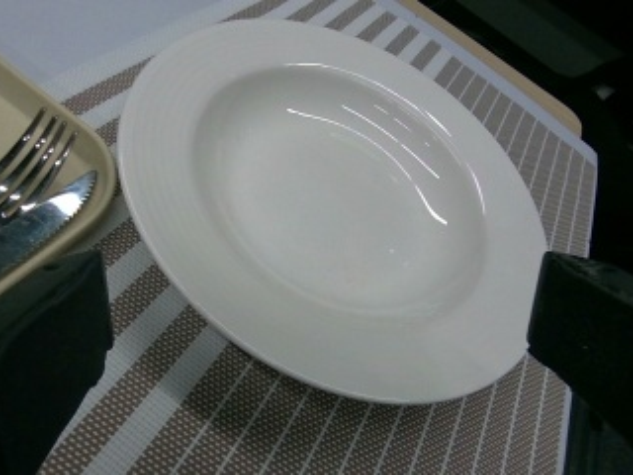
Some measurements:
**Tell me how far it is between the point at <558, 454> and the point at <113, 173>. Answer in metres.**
Roughly 0.237 metres.

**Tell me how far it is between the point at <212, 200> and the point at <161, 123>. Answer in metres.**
Roughly 0.038 metres.

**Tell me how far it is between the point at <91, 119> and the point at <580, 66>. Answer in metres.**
Roughly 1.606 metres.

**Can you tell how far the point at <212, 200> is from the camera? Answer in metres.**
It's roughly 0.180 metres from the lens.

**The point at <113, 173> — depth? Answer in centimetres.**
Maybe 17.3 centimetres.

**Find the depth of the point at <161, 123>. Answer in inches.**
6.8 inches from the camera.

